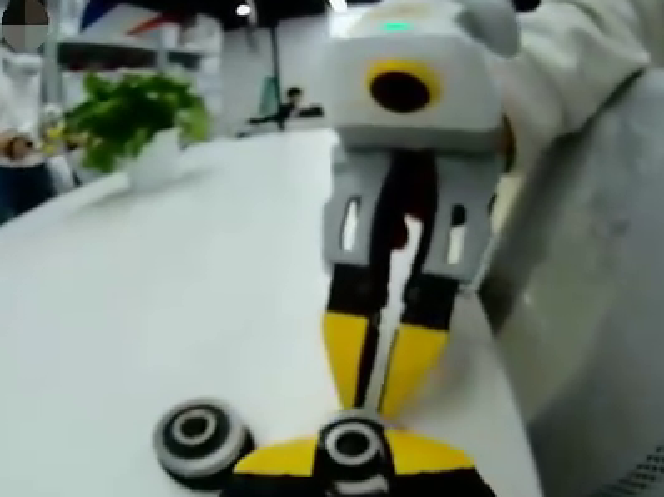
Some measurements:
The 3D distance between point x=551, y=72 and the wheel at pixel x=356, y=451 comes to 24.6 cm.
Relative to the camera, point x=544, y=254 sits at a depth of 20.5 cm.
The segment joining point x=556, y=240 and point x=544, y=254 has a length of 1.3 cm.
